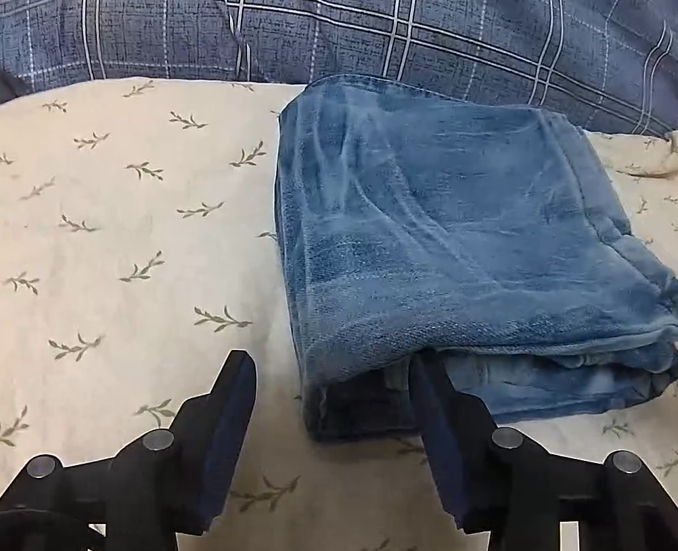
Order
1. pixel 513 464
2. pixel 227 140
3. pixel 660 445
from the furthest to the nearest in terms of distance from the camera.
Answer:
pixel 227 140
pixel 660 445
pixel 513 464

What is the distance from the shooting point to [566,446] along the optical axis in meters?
0.172

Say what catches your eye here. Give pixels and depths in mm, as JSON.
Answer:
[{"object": "pants", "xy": [461, 264], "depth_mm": 158}, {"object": "leaf-print sheet", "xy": [55, 264], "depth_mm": 181}]

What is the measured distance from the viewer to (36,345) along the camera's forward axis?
0.501 ft

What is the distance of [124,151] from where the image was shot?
0.773 ft

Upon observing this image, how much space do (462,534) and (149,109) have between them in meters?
0.306

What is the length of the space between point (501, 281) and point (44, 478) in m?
0.157

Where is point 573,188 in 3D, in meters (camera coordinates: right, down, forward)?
(0.125, -0.044, 0.195)

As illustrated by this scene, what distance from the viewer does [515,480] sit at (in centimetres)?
6.6

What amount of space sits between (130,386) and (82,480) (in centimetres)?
9.5

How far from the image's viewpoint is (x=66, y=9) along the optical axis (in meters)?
0.269

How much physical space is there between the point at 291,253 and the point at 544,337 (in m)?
0.099

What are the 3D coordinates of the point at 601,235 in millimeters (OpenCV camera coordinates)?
(129, -17, 176)

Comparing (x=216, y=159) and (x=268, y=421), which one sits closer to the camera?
(x=268, y=421)

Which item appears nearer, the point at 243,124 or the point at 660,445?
the point at 660,445

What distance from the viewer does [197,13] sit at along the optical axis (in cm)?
29.9

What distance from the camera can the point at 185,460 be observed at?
0.243 ft

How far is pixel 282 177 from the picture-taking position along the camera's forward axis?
0.189 m
